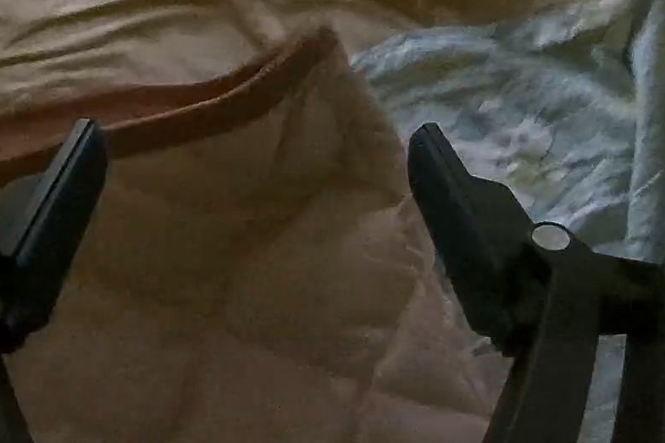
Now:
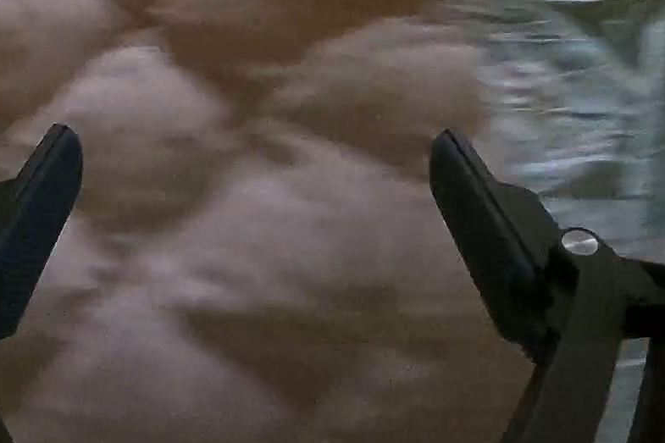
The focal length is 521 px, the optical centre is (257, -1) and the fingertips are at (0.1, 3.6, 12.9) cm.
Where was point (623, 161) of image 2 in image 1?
[622, 201]
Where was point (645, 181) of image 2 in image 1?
[647, 216]
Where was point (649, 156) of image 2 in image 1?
[649, 187]
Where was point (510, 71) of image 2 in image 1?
[498, 140]
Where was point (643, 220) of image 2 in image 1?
[647, 255]
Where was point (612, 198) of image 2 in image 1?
[613, 242]
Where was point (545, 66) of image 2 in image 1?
[533, 123]
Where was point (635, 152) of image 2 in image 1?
[634, 187]
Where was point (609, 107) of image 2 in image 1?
[601, 148]
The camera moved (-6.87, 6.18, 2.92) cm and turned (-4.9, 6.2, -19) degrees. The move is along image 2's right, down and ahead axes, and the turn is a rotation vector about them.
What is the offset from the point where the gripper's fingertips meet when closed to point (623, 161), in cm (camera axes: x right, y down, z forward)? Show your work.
In image 1: (622, 201)
Lens distortion: too large to triangulate
Depth by eye ≈ 22.9 cm
Right of the camera ≈ 20.6 cm
Down from the camera ≈ 9.1 cm
From the fingertips = (right, down, depth) - fingertips = (20.6, 9.1, 22.9) - (0.1, 3.6, 12.9) = (20.5, 5.5, 10.0) cm
Would the fingertips close on that exact spot? no
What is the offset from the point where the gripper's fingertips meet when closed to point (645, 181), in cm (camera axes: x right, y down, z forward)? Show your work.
In image 1: (647, 216)
Lens distortion: too large to triangulate
Depth by eye ≈ 21.1 cm
Right of the camera ≈ 21.0 cm
Down from the camera ≈ 9.9 cm
From the fingertips = (right, down, depth) - fingertips = (21.0, 9.9, 21.1) - (0.1, 3.6, 12.9) = (20.9, 6.3, 8.2) cm
Would the fingertips close on that exact spot? no
